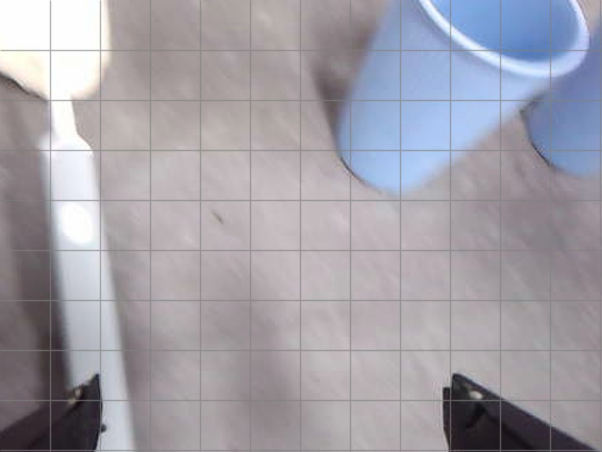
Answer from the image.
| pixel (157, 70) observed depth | 13 inches. |
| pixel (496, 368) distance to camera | 12 inches. |
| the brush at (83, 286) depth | 10 inches. |
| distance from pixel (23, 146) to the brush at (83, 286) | 3 inches. |
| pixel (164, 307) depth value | 11 inches. |
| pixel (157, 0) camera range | 14 inches. |
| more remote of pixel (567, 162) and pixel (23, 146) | Pixel (567, 162). |
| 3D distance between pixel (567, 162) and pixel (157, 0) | 10 inches. |
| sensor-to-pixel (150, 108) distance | 13 inches. |
